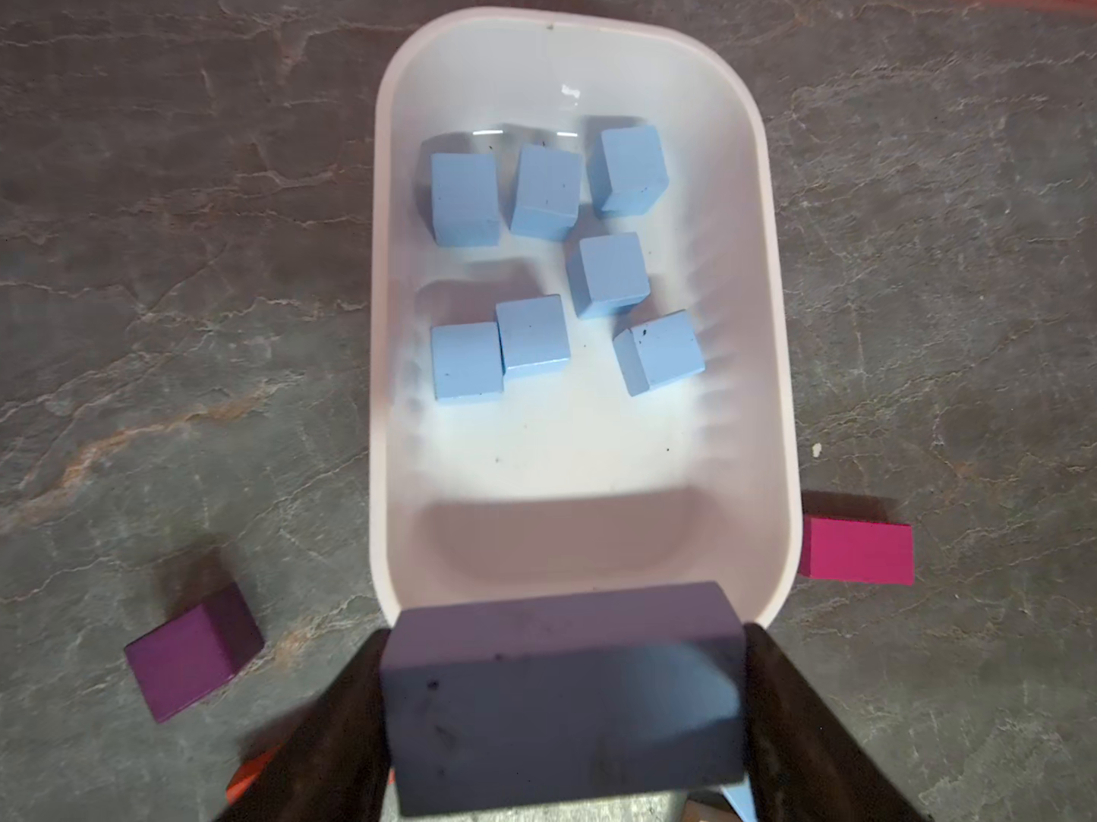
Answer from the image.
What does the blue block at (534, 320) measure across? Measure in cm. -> Approximately 3.0 cm.
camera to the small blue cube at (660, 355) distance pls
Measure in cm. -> Approximately 23.7 cm.
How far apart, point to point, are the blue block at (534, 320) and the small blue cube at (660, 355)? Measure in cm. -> Approximately 6.0 cm.
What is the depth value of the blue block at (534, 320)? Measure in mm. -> Approximately 227 mm.
